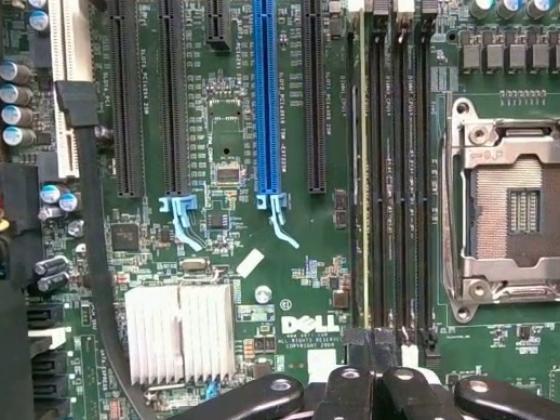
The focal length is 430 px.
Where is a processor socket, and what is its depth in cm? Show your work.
Location: (521, 180)
Edges: (522, 120), (523, 301)
Apparent span = sqrt((523 - 522)^2 + (301 - 120)^2) = 181 px
Real span: about 8.3 cm
Distance = focal length * real span / apparent span = 430 * 8.3 / 181 = 19.7 cm
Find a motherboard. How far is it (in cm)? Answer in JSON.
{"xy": [348, 136], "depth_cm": 19.2}
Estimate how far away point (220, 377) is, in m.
0.194
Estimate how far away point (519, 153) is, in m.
0.190
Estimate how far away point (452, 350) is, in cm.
20.1
